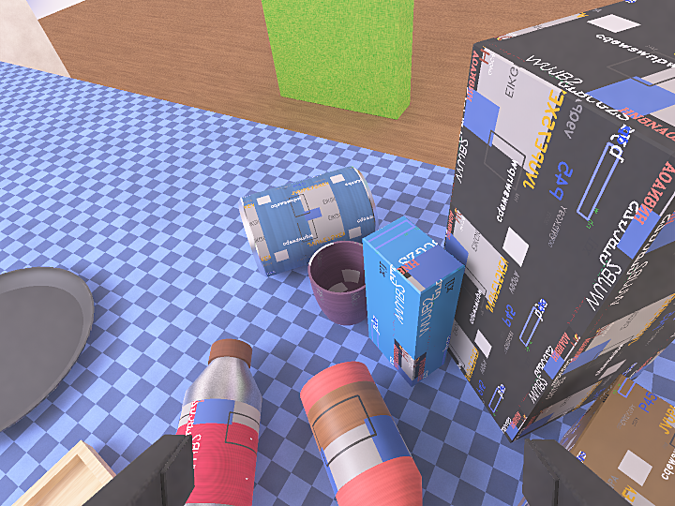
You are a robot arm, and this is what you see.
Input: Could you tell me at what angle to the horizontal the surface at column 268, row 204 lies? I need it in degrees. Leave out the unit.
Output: 9
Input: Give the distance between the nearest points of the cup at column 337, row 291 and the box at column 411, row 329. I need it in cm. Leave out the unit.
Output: 0.9
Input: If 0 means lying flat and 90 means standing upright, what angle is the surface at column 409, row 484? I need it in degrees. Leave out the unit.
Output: 47
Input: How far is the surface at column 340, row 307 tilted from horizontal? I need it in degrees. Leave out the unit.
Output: 87
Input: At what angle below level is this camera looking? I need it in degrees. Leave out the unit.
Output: 48
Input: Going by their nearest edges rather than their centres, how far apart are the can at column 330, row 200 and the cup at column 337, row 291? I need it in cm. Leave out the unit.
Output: 1.2
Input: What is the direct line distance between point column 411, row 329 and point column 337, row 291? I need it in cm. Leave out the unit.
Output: 11.7
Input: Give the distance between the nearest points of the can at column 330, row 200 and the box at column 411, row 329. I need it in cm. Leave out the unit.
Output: 6.7
